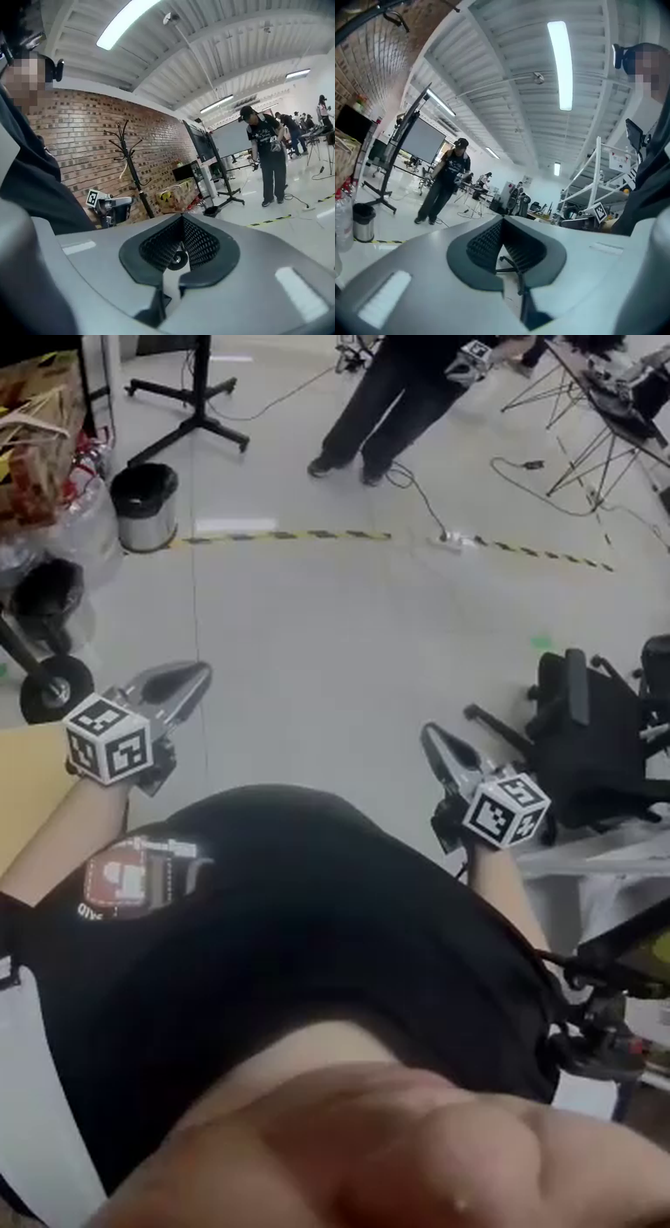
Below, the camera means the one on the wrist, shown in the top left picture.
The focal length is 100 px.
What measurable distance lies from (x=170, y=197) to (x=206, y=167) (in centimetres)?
146.9

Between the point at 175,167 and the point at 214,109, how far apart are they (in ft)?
11.112

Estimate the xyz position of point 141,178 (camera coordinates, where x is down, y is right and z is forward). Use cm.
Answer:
(15.8, -35.8, 135.6)

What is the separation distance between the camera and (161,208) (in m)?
1.391

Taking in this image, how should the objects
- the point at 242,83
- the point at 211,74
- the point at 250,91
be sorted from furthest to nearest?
the point at 250,91 > the point at 242,83 > the point at 211,74

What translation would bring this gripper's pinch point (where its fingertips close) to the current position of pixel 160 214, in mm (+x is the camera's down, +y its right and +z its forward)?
(640, -123, 1283)

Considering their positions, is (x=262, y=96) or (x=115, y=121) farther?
(x=262, y=96)

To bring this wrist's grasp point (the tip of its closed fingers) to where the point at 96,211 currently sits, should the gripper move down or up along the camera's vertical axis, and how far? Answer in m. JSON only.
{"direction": "down", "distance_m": 0.121}

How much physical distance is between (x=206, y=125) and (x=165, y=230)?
18.025ft

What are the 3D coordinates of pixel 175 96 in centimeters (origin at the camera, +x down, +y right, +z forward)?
(-198.4, 15.9, 241.6)

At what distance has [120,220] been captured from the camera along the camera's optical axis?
38.0 centimetres

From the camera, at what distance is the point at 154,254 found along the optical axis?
0.226 feet

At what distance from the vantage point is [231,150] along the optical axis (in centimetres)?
238.2

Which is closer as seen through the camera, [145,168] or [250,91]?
[145,168]

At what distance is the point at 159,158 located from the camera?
1749 mm

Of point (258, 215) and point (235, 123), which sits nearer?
point (258, 215)

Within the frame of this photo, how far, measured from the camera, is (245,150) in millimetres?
2096

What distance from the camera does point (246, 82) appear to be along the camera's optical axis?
1945 millimetres

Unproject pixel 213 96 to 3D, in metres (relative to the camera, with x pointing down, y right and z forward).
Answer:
(-2.472, 1.512, 2.736)

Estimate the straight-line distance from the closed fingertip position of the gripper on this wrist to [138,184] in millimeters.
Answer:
931

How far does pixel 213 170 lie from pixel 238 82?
10.094 ft

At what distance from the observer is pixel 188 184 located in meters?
1.415

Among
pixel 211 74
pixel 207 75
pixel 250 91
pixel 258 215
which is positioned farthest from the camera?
pixel 250 91

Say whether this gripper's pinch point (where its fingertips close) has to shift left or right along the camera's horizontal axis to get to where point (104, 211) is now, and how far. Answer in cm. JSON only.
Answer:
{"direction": "left", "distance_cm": 25.7}

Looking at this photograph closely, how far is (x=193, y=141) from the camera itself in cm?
134.1

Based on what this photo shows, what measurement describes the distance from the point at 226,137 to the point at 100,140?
284.7 centimetres

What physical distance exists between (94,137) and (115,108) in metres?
0.628
